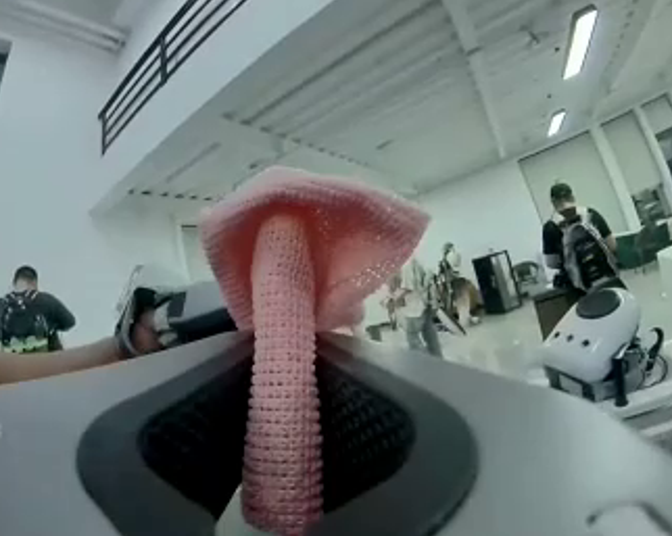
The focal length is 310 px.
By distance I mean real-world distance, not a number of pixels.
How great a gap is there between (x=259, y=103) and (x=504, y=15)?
7.029 feet

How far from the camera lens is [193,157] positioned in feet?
9.520

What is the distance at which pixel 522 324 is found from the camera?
15.763ft

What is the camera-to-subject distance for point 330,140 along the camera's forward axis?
337.3 centimetres

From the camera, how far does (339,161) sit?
4.017 metres

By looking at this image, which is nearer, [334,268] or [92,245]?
[334,268]

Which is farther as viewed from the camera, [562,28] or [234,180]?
[234,180]

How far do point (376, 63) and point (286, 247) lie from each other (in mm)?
2621

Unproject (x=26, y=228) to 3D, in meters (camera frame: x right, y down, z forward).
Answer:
(-3.130, -0.172, 2.340)

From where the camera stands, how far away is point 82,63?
2699 millimetres

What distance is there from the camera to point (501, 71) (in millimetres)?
2732

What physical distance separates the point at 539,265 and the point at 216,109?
6.108 metres

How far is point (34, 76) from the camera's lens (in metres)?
2.224

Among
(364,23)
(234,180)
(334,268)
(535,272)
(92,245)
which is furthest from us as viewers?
(535,272)

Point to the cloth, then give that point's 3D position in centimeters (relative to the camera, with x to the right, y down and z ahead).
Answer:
(282,320), at (-1.6, 1.6, 9.7)

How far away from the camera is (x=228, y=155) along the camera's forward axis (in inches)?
121.07

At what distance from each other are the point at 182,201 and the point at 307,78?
2738mm

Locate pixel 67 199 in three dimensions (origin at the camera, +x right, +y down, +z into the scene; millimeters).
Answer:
(-2955, -579, 2707)
